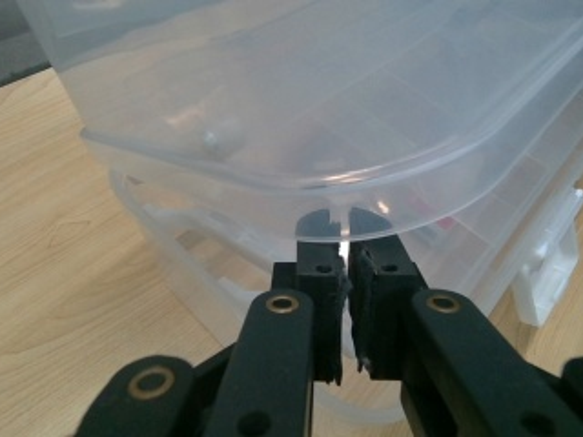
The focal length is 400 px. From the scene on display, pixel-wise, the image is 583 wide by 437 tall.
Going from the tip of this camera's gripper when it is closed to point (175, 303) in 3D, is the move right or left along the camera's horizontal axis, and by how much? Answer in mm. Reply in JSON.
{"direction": "left", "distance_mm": 88}

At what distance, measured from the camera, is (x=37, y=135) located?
0.337 m

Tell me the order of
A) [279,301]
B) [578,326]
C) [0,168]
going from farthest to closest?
[0,168] → [578,326] → [279,301]

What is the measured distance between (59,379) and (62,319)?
0.037 metres

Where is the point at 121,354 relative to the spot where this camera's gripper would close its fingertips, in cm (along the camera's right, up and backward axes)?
(-11.5, -7.5, -12.6)

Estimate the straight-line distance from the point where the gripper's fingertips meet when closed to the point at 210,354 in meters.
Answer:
0.164

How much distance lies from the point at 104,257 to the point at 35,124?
0.158 metres

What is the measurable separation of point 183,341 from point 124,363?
35 millimetres

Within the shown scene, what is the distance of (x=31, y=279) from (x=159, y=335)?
9.5cm

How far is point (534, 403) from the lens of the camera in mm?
48

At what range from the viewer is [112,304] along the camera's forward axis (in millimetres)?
257

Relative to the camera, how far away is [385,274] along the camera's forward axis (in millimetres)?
76

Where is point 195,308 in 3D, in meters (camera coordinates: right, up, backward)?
(-0.061, -0.057, -0.252)

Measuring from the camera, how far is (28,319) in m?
0.246

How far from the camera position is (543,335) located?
0.273 metres

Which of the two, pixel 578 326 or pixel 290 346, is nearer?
pixel 290 346

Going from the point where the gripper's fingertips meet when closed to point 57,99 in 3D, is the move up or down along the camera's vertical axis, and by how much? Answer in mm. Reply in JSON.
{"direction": "up", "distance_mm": 118}

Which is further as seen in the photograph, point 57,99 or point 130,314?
point 57,99

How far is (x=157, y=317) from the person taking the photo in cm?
25.5

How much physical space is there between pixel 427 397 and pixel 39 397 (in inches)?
9.31

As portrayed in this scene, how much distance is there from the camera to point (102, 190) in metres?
0.309

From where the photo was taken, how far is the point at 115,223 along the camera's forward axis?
0.962 ft

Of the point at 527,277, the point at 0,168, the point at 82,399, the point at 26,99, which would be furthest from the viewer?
the point at 26,99

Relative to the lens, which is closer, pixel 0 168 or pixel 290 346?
pixel 290 346

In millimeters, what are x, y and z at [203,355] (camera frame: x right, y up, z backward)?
(-54, -84, -243)

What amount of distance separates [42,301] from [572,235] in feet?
1.103

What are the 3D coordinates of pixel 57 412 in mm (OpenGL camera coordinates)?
(-129, -107, -218)
